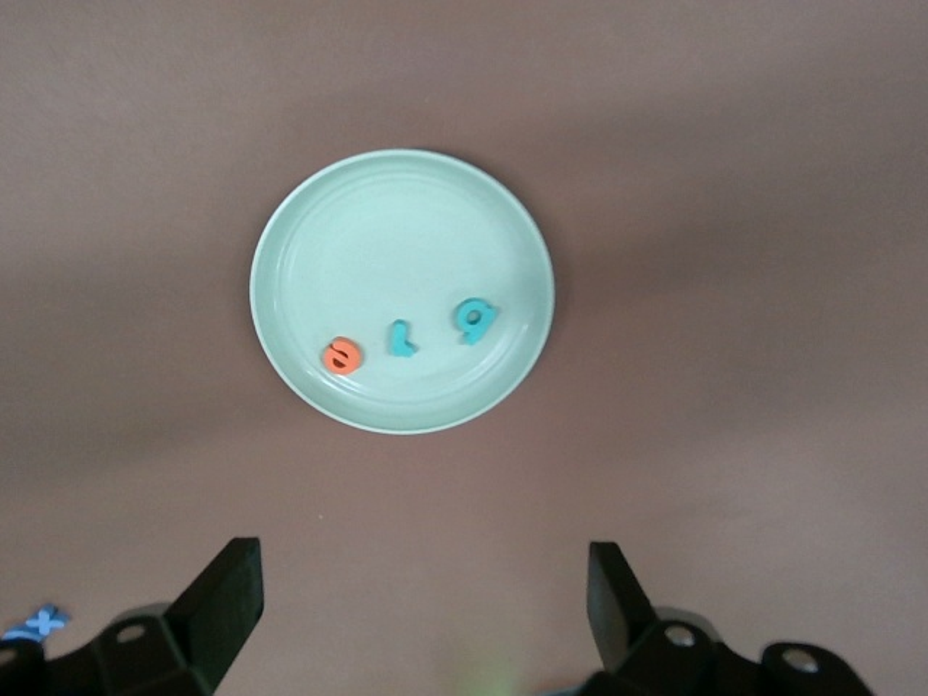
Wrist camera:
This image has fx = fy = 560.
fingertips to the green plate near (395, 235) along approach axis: 8.8 inches
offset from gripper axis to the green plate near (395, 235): 1.4 inches to the left / 4.4 inches up
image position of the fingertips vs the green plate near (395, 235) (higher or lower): lower
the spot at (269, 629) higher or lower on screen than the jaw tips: lower
